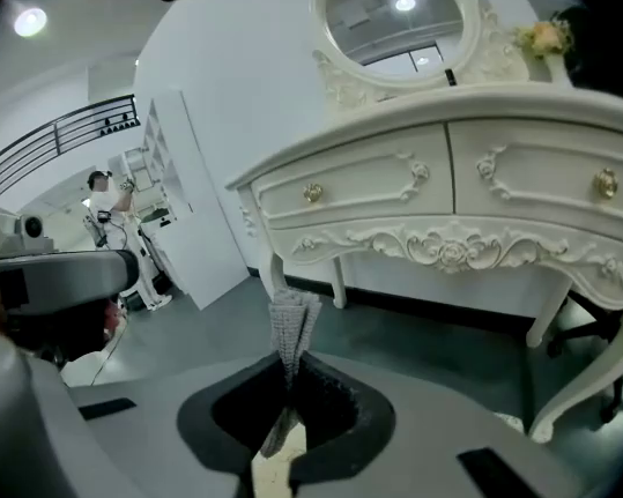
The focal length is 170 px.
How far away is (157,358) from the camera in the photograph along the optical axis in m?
0.834

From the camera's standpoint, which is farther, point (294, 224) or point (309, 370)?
point (294, 224)

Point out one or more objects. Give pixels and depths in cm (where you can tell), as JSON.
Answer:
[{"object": "cream seat", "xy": [272, 488]}, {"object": "grey knitted cloth", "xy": [291, 320], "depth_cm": 9.8}]

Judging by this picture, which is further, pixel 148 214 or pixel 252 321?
pixel 148 214

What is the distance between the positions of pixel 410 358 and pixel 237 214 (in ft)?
4.581

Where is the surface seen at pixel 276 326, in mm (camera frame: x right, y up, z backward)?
(-20, -46, -97)

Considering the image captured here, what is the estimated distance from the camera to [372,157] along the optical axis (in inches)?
9.09

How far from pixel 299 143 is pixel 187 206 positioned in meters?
1.796

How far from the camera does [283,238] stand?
15.34 inches

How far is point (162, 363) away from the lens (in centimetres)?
79.7

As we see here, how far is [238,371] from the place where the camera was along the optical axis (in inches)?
2.69

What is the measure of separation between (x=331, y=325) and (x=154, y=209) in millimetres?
2785

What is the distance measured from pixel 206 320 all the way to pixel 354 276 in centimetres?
113.2

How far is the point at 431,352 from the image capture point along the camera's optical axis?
0.582 metres

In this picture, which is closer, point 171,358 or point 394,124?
point 394,124

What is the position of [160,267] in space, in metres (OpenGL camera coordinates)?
(-2.098, -0.220, -1.928)

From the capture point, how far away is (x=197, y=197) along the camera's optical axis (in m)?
1.233

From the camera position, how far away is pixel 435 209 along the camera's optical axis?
21.9 cm
